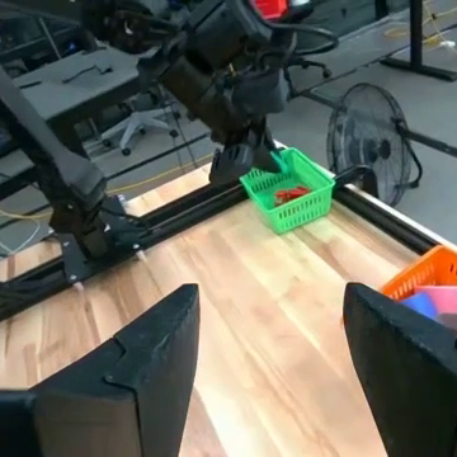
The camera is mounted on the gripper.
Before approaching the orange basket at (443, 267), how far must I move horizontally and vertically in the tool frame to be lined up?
Move 8.4 inches to the right and 5.6 inches down.
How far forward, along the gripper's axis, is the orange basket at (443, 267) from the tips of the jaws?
12.2 inches.
